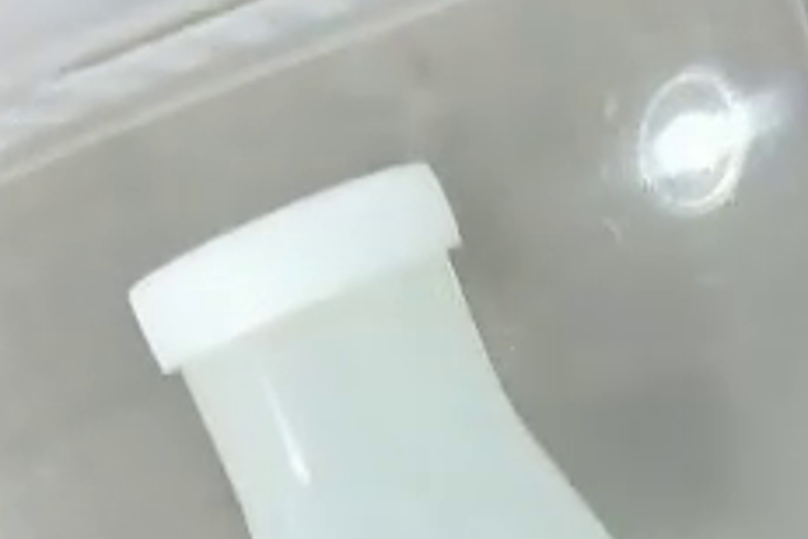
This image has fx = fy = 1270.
Query: The white cap located at (348, 236) — how wide is it in reality? Reply in plain English.
Result: Something like 1.4cm.
Query: Determine whether the white cap located at (348, 236) or the basket located at (774, 176) is closer to the camera. Reply in plain English.
Result: Should be the white cap.
Query: Check the length of the white cap located at (348, 236). Reply in plain English.
Result: Probably 4.9cm.
Query: How far are the white cap located at (348, 236) and the basket located at (774, 176) from each other? Reply in plain English.
Result: Straight line: 8.9cm.
